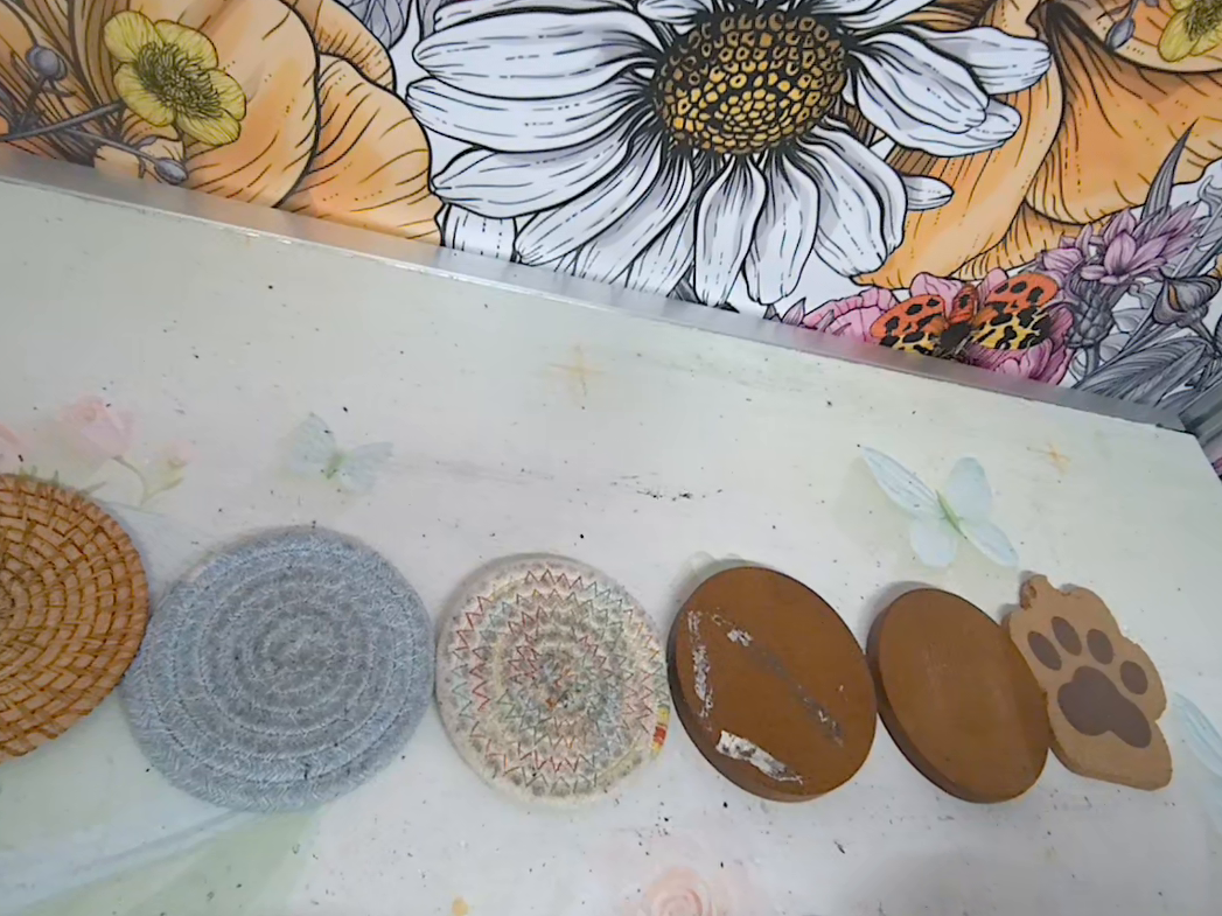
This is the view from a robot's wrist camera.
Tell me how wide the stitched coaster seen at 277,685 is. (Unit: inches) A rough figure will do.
4 inches
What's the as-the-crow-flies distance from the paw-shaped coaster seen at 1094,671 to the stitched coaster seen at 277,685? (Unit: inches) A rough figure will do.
18 inches
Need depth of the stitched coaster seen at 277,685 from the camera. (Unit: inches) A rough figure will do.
12 inches
